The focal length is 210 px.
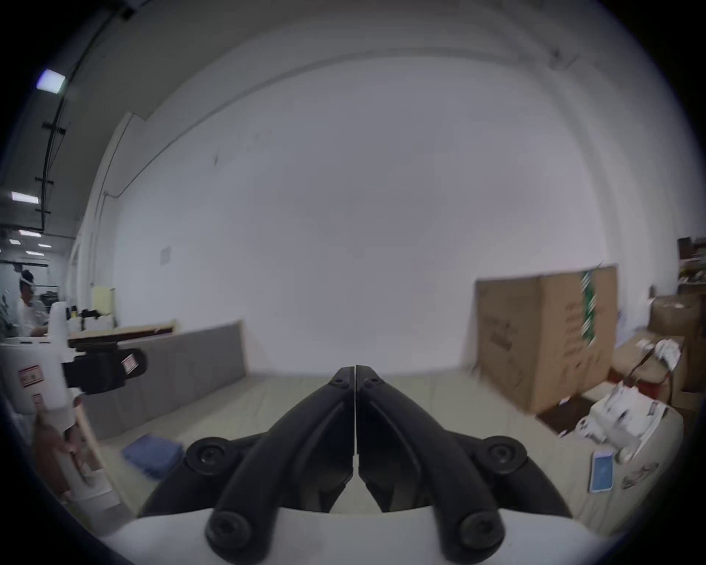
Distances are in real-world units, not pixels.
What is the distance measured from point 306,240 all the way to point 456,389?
1195mm

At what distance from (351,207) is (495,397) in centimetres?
127.1

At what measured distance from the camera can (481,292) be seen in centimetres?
106.3

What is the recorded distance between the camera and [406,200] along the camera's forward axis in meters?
1.17

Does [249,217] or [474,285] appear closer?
[474,285]

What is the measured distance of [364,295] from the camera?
121.5 centimetres

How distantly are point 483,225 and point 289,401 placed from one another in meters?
1.45

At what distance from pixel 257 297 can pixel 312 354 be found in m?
0.54

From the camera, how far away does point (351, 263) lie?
123.3cm

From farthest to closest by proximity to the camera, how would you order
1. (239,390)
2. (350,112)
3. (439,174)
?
(350,112) > (439,174) > (239,390)

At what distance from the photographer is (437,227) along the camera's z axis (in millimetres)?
1136

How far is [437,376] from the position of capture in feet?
3.35

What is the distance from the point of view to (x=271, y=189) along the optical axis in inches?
53.24

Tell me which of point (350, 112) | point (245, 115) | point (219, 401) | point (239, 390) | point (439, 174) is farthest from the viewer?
point (245, 115)

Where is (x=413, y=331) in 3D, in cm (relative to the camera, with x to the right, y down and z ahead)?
(35.2, 28.5, 115.8)

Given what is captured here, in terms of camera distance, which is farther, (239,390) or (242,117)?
(242,117)

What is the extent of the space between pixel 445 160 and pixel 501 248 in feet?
2.16

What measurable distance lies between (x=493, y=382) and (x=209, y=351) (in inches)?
59.38

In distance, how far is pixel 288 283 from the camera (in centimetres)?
131.0

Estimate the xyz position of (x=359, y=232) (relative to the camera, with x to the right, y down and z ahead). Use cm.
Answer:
(3.9, -30.2, 122.5)

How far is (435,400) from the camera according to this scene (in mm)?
777

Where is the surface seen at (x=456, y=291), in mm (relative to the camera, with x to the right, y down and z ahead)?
(600, 48, 1115)

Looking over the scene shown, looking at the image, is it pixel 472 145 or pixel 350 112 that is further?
pixel 350 112
